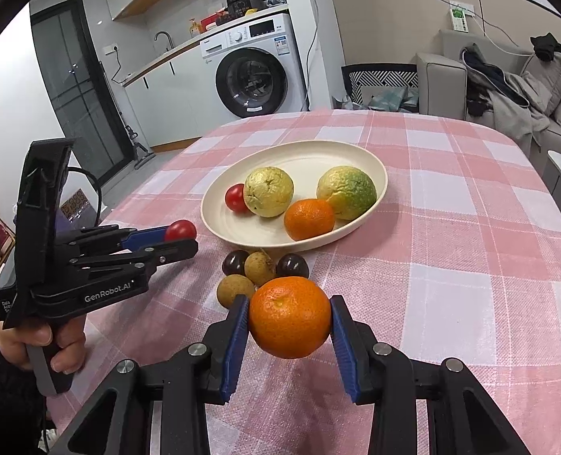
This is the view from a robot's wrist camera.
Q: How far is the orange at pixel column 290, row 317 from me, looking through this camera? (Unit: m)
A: 0.099
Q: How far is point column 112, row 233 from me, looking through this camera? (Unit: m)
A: 0.191
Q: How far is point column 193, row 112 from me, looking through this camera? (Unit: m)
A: 1.732
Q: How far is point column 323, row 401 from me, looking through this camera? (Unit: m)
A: 0.116
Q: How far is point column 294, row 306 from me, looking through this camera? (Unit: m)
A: 0.101
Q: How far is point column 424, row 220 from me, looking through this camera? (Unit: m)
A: 0.203
